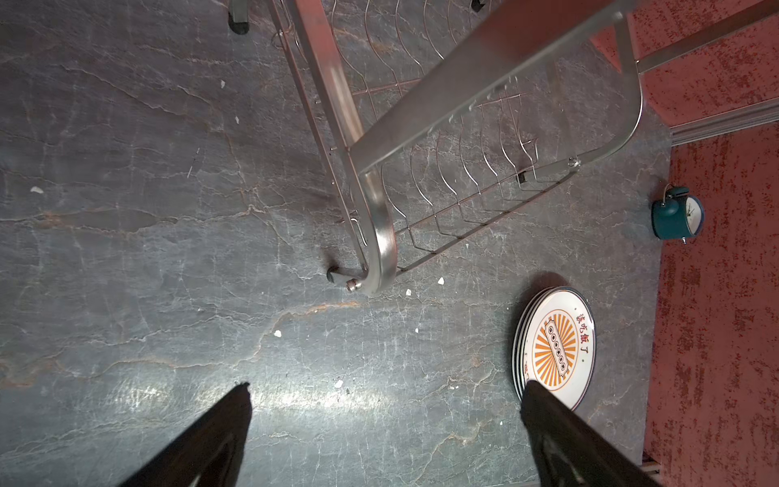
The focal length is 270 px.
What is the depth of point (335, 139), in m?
0.133
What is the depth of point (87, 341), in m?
0.196
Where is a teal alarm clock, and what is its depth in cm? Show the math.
Pixel: (677, 212)
Edge pixels: (674, 238), (681, 187)
Size in the image = sqrt((681 - 674)^2 + (238 - 187)^2) = 51 px
Real size ≈ 10.1 cm
Depth = focal length * real size / size in the image = 270 * 10.1 / 51 = 53.5 cm
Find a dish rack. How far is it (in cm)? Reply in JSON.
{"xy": [415, 68], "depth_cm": 32.7}
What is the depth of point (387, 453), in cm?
30.1
